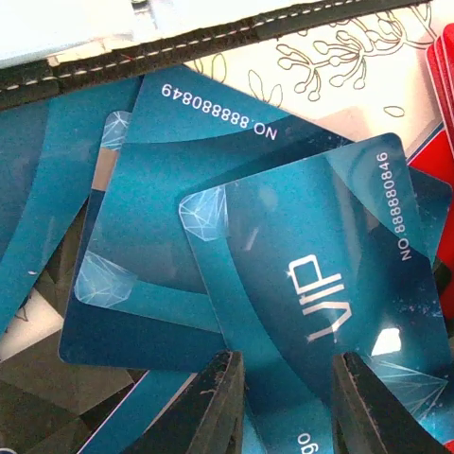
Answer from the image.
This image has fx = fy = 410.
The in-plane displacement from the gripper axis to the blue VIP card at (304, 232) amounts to 0.3 cm right and 3.0 cm up.
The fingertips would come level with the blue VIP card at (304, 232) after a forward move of 1.4 cm.
